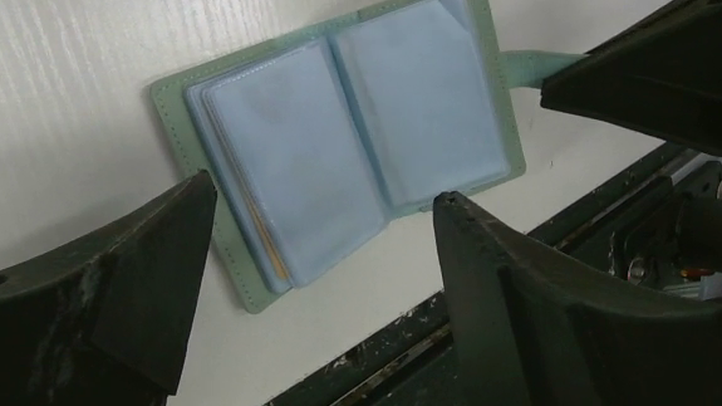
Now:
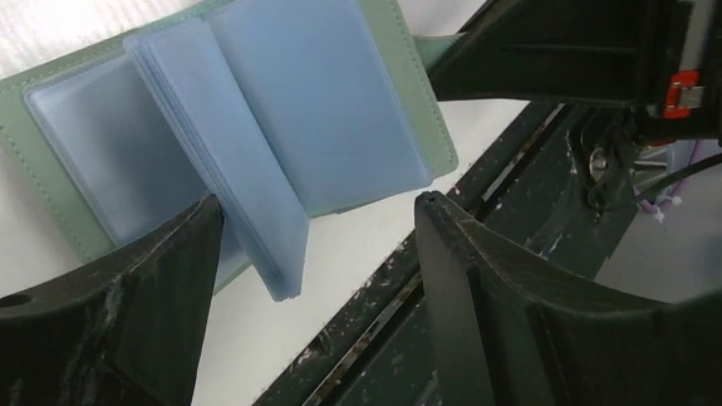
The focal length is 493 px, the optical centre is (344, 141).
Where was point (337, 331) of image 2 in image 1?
[373, 348]
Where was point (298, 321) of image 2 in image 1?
[345, 323]
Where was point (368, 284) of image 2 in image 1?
[409, 315]
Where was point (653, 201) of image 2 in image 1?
hidden
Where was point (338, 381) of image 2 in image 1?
[364, 395]
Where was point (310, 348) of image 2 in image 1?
[346, 357]
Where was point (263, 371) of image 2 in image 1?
[303, 360]
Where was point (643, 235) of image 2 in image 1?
hidden
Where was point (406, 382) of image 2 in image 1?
out of view
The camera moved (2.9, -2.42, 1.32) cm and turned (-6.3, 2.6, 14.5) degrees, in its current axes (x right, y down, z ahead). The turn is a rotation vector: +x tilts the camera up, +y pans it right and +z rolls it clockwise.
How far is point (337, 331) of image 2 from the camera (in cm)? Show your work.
Match in image 1: (373, 348)
Lens distortion: small
Without the rotation = (373, 348) rotated by (6.3, -2.6, -14.5) degrees = (392, 276)
Shift in x = 392 - 337 = 55 px
Pixels from centre = 392 - 344 = 48 px
Depth = (focal length * move right - pixels from centre * move ahead) / shift = (493 * 2.9 - 48 * 1.32) / 55 = (1429.7 - 63.36) / 55 = 1366.34 / 55 = 24.8 cm
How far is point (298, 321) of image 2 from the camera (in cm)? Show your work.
Match in image 1: (345, 323)
Lens distortion: small
Without the rotation = (345, 323) rotated by (6.3, -2.6, -14.5) degrees = (361, 261)
Shift in x = 361 - 298 = 63 px
Pixels from centre = 361 - 344 = 17 px
Depth = (focal length * move right - pixels from centre * move ahead) / shift = (493 * 2.9 - 17 * 1.32) / 63 = (1429.7 - 22.44) / 63 = 1407.26 / 63 = 22.3 cm
